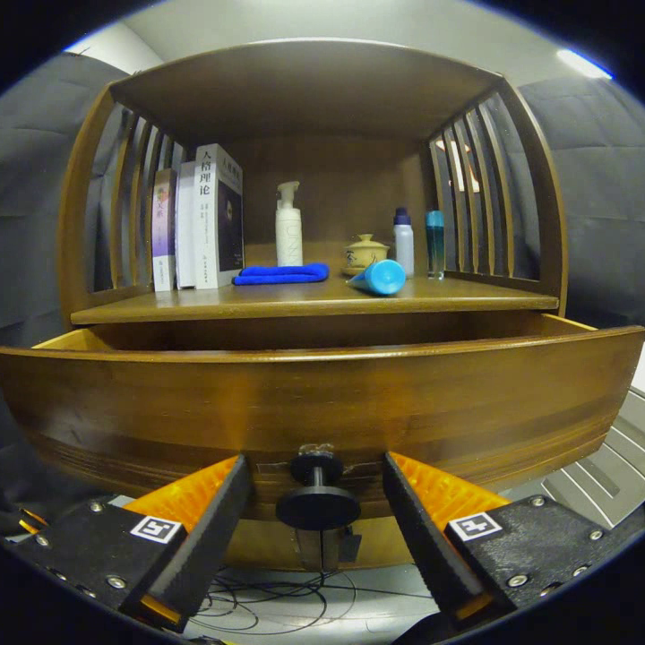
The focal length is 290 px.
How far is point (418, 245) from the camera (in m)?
0.551
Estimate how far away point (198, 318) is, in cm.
23.5
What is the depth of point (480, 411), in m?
0.135
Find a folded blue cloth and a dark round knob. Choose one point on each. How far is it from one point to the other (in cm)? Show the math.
Folded blue cloth: pixel (281, 274), depth: about 41.7 cm
Dark round knob: pixel (318, 503), depth: about 10.6 cm
Difference in the image plane: about 18.9 cm
Depth difference = 41.7 - 10.6 = 31.1 cm
Straight-line distance = sqrt(difference in the image plane^2 + depth difference^2) = sqrt(18.9^2 + 31.1^2) = 36.4 cm
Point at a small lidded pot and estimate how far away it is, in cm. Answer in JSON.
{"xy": [365, 253], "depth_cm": 43.9}
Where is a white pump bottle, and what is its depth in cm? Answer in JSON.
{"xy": [288, 228], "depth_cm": 44.3}
